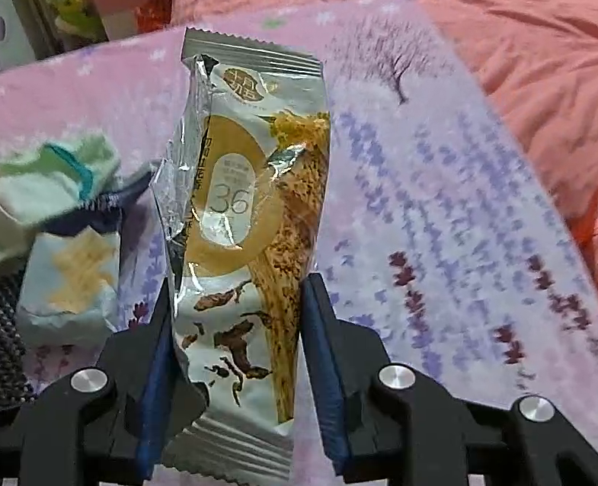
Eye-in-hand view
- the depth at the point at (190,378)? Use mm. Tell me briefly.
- Roughly 95 mm from the viewpoint.
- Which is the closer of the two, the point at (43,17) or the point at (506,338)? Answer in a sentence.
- That's the point at (506,338).
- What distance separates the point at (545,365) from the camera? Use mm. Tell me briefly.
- About 177 mm.
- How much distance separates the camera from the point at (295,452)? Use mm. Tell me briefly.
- 171 mm from the camera.
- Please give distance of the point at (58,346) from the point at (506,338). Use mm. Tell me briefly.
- Just about 207 mm.
